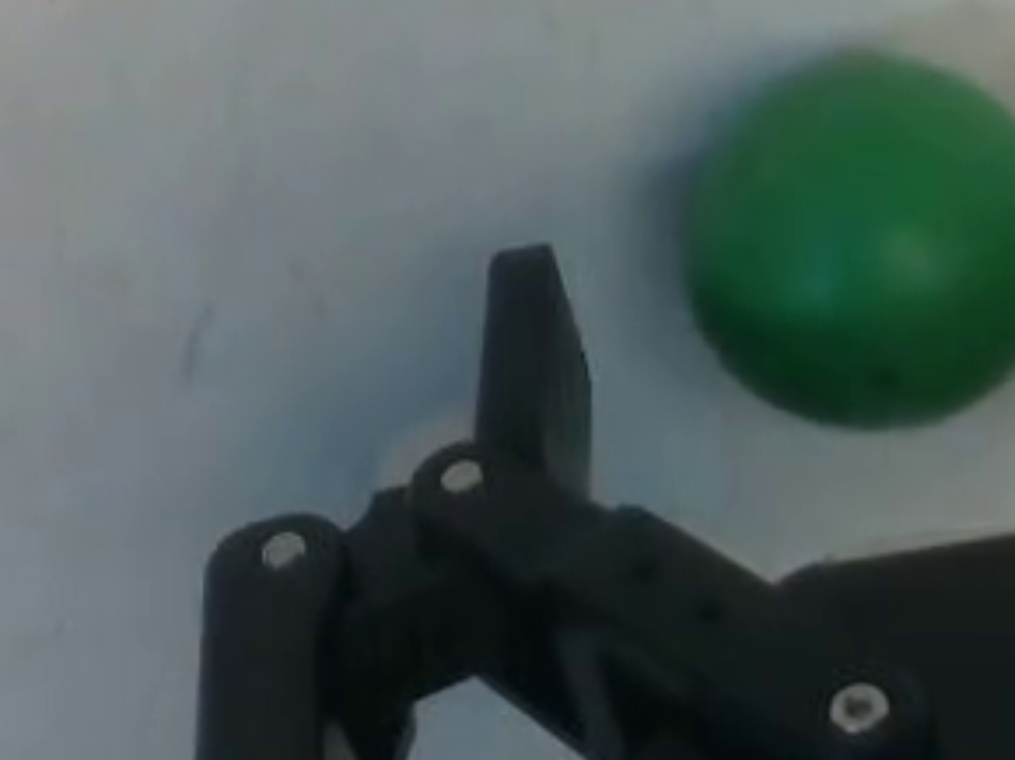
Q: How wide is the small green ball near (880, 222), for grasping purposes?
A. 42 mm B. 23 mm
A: A
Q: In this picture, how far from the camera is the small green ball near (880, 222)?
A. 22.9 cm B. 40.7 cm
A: A
